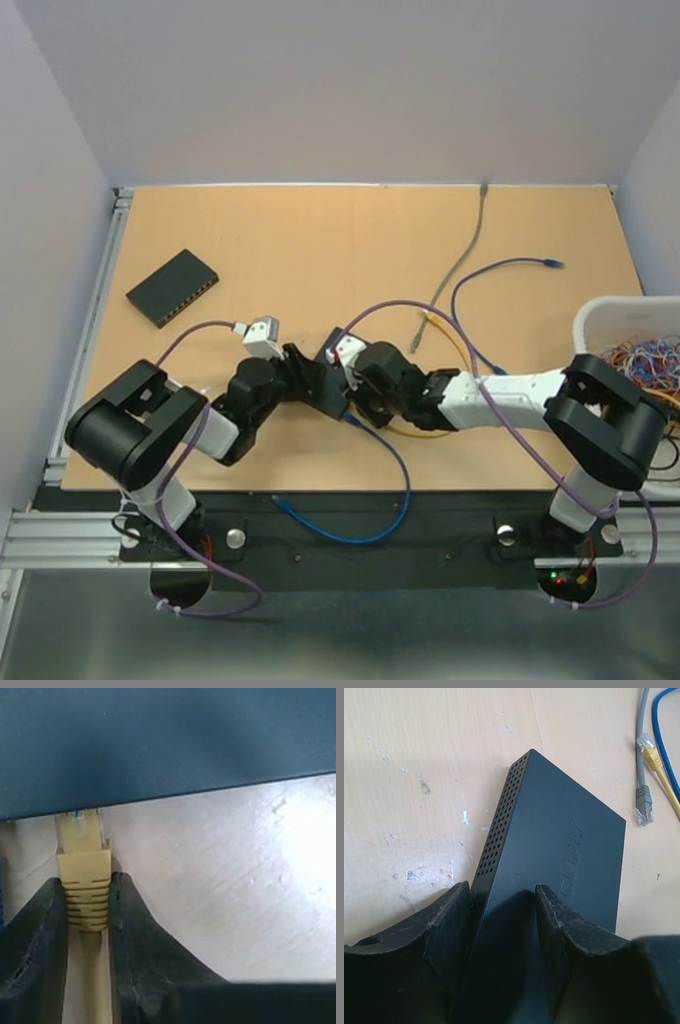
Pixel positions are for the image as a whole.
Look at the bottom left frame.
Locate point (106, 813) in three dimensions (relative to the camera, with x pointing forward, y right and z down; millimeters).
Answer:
(149, -17, -11)

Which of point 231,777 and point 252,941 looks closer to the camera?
point 231,777

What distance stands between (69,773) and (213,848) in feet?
0.168

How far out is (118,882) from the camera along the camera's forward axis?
0.134 m

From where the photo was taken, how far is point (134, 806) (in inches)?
5.89

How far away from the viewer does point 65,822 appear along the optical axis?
139 mm

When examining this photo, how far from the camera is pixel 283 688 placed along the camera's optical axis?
12.1 centimetres

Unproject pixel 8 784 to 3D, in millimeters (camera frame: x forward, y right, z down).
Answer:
(119, -35, -16)

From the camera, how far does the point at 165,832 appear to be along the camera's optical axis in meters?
0.152

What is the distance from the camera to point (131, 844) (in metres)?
0.152

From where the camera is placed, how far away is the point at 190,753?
0.122 metres

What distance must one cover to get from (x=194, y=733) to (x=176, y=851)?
0.042m

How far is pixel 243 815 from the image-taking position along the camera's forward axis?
0.153 m

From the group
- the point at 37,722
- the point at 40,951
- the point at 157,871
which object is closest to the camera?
the point at 40,951

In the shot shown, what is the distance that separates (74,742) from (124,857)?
4.4cm

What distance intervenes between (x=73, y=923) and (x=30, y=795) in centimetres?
4.0

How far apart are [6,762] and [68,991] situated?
7.3cm

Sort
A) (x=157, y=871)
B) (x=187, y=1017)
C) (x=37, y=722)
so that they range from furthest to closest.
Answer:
(x=157, y=871), (x=37, y=722), (x=187, y=1017)

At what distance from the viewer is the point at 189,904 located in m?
0.158

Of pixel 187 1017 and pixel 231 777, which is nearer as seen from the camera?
pixel 187 1017

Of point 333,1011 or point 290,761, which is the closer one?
point 333,1011

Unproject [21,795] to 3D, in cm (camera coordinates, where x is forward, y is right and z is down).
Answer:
(12.0, -3.2, -1.3)

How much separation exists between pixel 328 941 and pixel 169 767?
0.075m
